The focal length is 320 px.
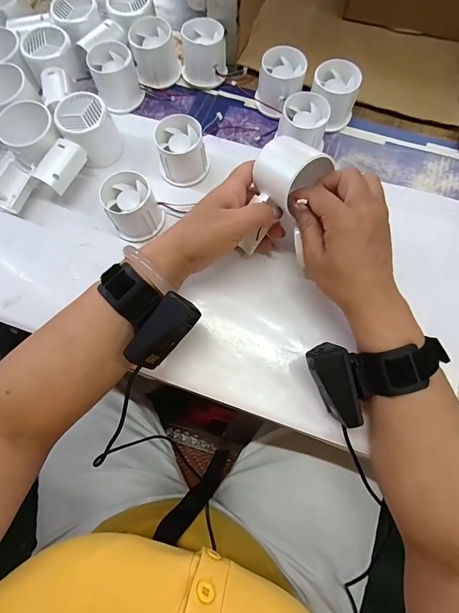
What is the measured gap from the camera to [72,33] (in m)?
0.393

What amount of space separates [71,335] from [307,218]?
8.87 inches

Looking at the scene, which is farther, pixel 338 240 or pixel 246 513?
pixel 246 513

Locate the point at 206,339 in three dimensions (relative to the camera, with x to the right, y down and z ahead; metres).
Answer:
(-0.023, 0.034, 0.330)

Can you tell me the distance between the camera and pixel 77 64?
39.1cm

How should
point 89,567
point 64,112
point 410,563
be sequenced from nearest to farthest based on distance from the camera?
1. point 89,567
2. point 410,563
3. point 64,112

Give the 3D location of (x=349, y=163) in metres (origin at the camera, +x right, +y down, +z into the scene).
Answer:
(0.143, -0.171, 0.383)

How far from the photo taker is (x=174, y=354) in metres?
0.326

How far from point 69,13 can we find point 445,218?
508 millimetres

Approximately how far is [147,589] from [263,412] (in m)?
0.156

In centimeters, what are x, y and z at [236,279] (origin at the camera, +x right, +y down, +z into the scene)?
(0.8, -2.9, 35.0)

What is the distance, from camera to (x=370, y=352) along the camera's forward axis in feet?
0.868

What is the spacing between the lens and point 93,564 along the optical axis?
21.3 centimetres

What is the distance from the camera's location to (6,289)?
0.345 metres

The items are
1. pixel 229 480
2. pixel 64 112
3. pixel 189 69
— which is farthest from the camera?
pixel 229 480

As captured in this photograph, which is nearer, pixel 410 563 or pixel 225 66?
pixel 410 563

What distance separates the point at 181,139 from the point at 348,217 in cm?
21.0

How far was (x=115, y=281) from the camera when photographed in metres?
0.279

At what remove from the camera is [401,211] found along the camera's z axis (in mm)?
371

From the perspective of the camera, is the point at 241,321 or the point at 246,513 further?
the point at 246,513

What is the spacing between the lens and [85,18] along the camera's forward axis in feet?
1.301

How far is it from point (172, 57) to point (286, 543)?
0.608m

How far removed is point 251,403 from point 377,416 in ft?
0.366
